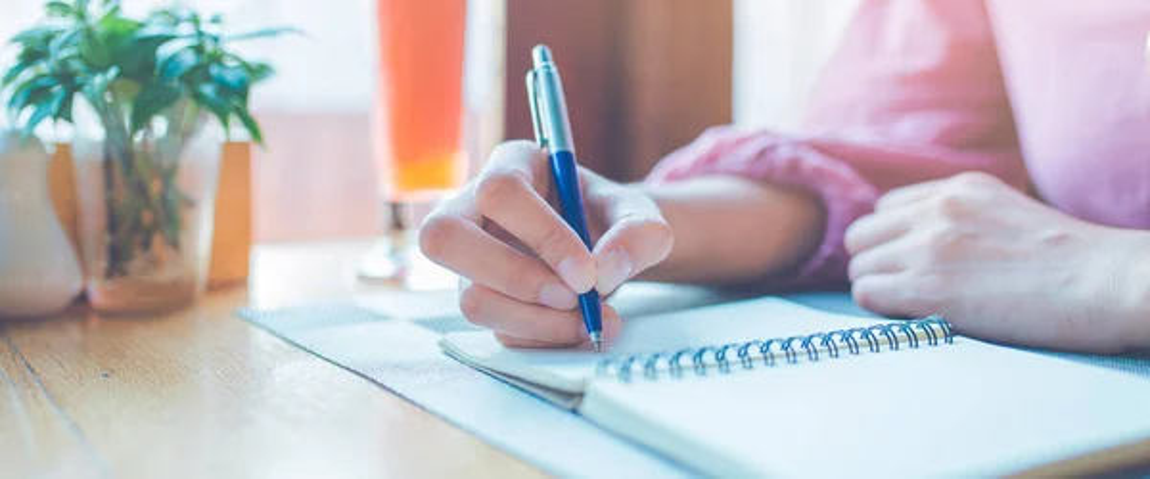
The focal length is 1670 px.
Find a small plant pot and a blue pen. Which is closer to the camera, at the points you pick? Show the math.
Small plant pot: pixel (146, 207), depth ~ 85.8 cm
Blue pen: pixel (562, 163), depth ~ 72.4 cm
Depths: 72.4 < 85.8
Answer: blue pen
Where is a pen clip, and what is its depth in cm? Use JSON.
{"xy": [535, 108], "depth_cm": 76.2}
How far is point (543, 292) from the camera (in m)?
0.671
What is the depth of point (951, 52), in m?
0.966
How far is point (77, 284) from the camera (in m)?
0.850
